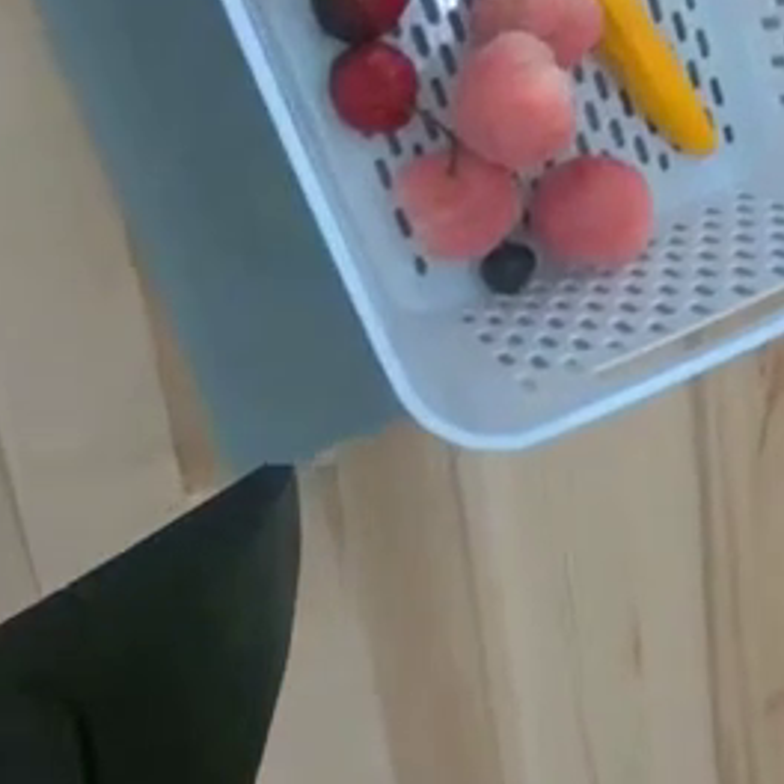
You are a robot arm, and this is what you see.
If the gripper fingers can only open to 5 centimetres, is the small red fruit at pixel <375, 75> narrow enough to fit between them? Return a boolean.
=> True
Suppose the fingers open to 1 centimetre. Is the pink toy fruit at pixel <592, 206> too wide to slip between them? Return a boolean.
=> True
To place the small dark berry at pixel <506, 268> at the small red fruit at pixel <375, 75>, which direction across the image would it travel, left or right?
=> Left
To put the small red fruit at pixel <375, 75> where the pink toy fruit at pixel <592, 206> is, should it go right or left in the photo?
=> Right
To drag the small red fruit at pixel <375, 75> across to the small dark berry, does it go up or down in the image?
=> Down
The small red fruit at pixel <375, 75> remains still. In the picture, must the pink toy fruit at pixel <592, 206> travel down or up to get to it?
=> Up
